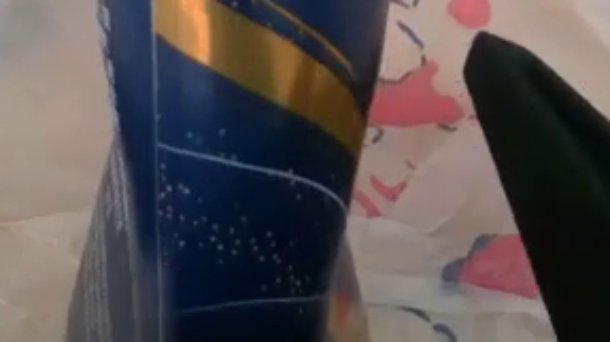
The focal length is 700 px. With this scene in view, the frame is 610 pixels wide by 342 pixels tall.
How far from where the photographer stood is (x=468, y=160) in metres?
0.23

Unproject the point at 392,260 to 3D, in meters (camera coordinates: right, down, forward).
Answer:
(0.023, 0.024, 0.203)

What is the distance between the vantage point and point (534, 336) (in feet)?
0.60

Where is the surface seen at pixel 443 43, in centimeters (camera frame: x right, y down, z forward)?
(5.2, -4.9, 27.4)

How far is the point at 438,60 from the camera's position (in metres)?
0.28

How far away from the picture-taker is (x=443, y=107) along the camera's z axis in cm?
25.8

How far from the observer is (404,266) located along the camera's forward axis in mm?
201

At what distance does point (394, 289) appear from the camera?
0.19m

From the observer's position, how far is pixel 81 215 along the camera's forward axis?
19.3 cm

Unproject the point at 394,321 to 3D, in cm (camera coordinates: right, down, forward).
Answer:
(2.1, 3.7, 18.6)

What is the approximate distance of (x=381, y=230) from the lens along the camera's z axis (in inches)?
8.35

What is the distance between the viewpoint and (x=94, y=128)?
19.7 centimetres
